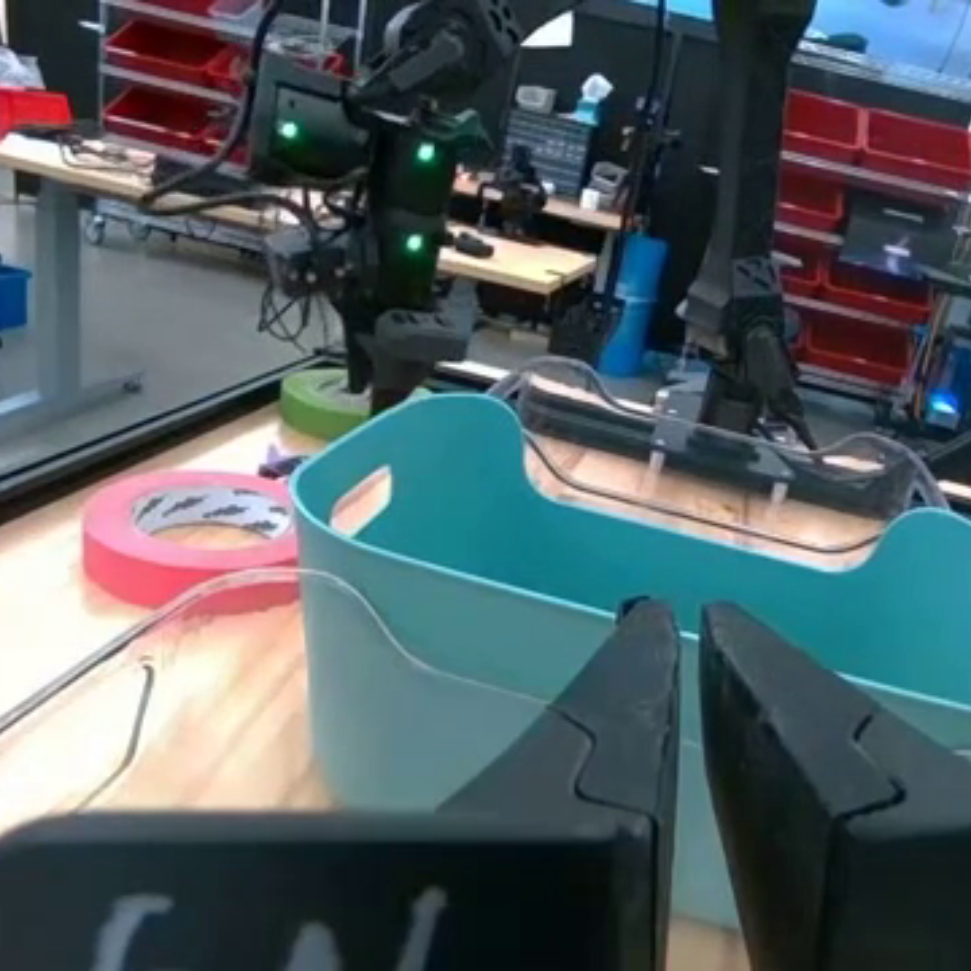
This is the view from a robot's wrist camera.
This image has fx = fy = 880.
[request] How far should you strafe to line up with the teal bin at pixel (473,648)?
[reply] Left: 0.049 m
[request] I want to point straight at the teal bin at pixel (473,648). In my camera view, up or down?
[reply] Down
[request] Fingertips to the pink tape at pixel (187,527), what's the distance?
[reply] Approx. 0.423 m
[request] If we only count the gripper's forward direction, how far is the teal bin at pixel (473,648) from the fingertips?
[reply] Approx. 0.111 m
